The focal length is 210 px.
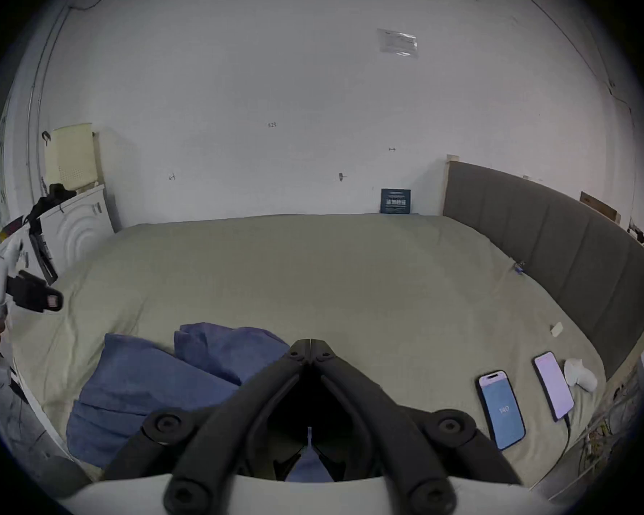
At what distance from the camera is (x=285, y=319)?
40.6 centimetres

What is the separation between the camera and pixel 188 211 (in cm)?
104.5

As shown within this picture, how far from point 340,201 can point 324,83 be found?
63.7cm

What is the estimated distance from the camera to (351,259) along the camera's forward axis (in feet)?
2.019

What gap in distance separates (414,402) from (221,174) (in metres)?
1.196

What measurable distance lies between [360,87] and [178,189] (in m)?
1.153

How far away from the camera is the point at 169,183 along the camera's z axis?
0.950 metres

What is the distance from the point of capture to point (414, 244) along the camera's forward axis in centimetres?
69.1

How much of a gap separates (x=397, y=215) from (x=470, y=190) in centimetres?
40.6

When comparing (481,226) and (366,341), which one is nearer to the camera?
(366,341)

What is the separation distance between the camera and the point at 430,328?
1.218ft

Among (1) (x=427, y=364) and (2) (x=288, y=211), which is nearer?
(1) (x=427, y=364)

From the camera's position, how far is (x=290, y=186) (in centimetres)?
101.9

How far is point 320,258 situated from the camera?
24.68 inches

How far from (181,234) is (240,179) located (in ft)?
1.379

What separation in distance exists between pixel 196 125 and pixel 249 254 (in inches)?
32.78

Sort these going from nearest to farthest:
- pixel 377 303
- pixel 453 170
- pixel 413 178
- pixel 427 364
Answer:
pixel 427 364 → pixel 377 303 → pixel 453 170 → pixel 413 178

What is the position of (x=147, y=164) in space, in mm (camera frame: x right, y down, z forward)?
(-1074, -571, 870)

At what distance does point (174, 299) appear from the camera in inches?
17.06

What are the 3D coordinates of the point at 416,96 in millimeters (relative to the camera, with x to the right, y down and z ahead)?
(513, -842, 789)

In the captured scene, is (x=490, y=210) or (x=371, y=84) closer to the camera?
(x=490, y=210)

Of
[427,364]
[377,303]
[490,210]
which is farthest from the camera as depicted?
[490,210]

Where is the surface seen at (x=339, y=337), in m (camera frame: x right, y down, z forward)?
(0.034, 0.150, 0.368)
